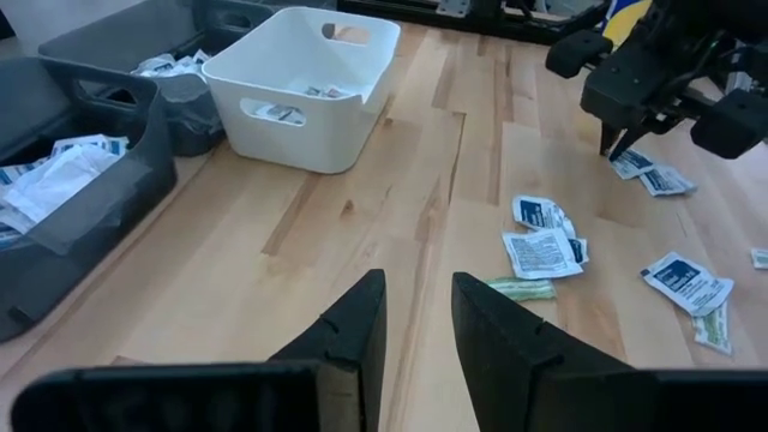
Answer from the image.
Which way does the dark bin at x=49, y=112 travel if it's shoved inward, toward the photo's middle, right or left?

right

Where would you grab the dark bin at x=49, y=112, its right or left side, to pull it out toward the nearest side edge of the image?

left

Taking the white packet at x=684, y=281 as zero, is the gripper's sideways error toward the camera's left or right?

left

